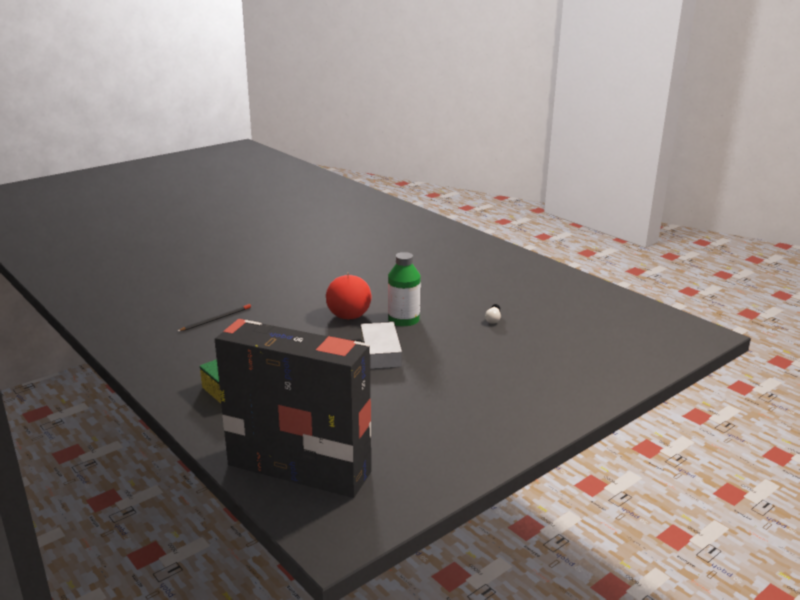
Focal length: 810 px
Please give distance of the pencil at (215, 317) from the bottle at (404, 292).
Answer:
0.35 meters
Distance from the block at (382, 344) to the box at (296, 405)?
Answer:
0.35 meters
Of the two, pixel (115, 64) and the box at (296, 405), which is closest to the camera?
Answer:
the box at (296, 405)
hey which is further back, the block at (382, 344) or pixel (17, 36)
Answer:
pixel (17, 36)
